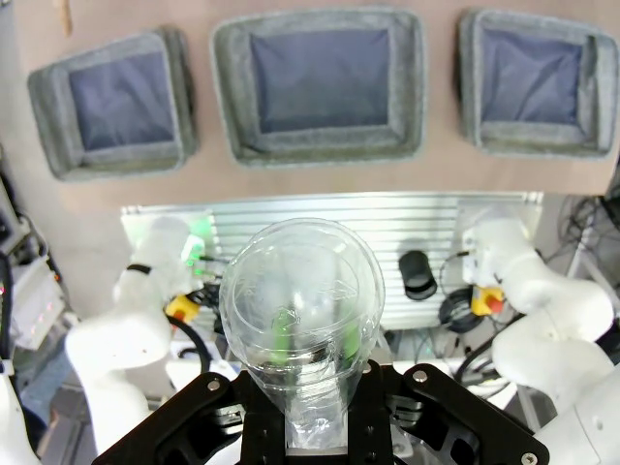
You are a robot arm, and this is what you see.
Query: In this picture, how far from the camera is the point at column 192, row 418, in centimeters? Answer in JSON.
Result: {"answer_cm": 8.9}
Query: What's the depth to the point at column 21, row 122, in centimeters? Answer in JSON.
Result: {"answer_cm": 139.9}
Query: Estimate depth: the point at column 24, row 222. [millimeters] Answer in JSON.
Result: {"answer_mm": 1749}
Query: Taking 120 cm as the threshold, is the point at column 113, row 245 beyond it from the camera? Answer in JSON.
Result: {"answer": true}
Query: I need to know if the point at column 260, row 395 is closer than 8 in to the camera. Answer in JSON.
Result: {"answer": true}
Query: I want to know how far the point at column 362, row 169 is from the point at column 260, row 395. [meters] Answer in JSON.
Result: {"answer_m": 0.535}
